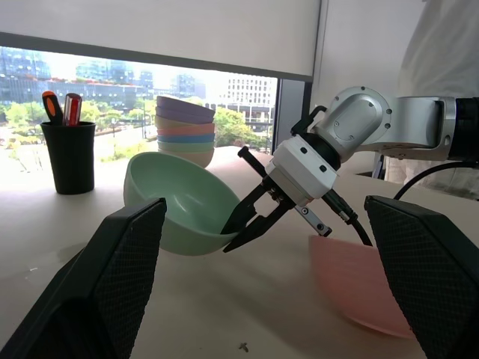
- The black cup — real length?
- 118 millimeters
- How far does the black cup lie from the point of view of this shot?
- 494 millimeters
